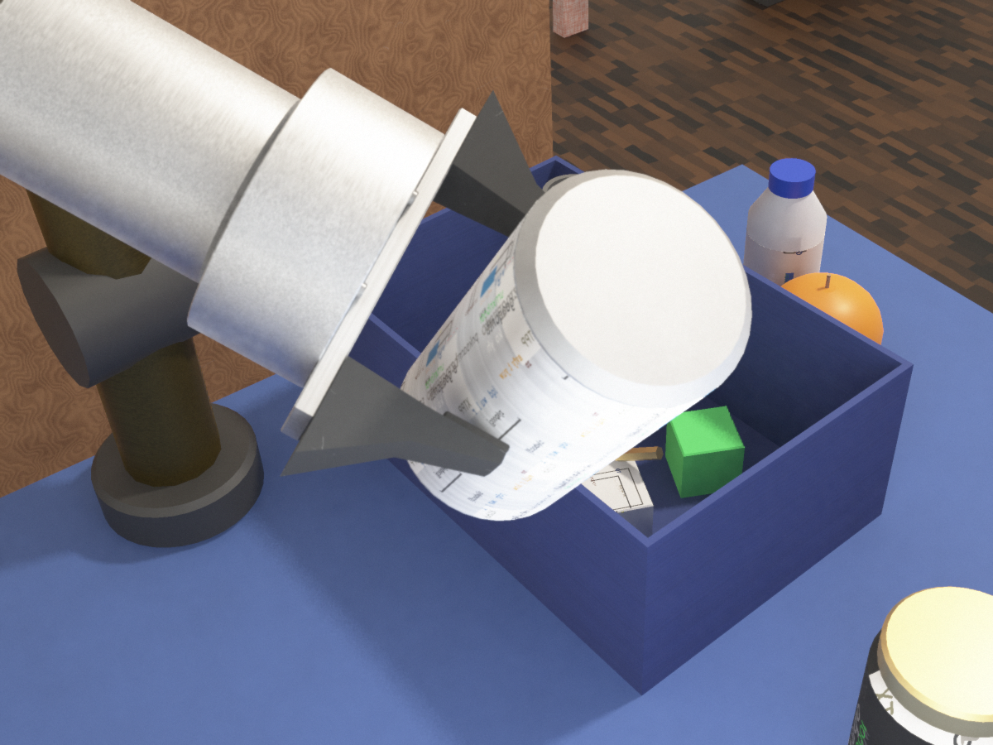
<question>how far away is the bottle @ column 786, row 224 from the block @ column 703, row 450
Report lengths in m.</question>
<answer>0.185m.</answer>
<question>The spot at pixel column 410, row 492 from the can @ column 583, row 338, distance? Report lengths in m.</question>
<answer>0.509m.</answer>
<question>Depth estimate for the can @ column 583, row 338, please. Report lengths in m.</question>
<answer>0.304m.</answer>
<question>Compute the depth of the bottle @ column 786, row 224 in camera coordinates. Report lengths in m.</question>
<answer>0.846m.</answer>
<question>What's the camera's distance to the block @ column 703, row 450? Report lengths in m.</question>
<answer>0.757m.</answer>
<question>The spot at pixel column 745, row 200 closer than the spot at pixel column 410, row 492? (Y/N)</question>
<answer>N.</answer>
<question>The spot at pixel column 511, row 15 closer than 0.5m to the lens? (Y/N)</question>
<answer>N.</answer>
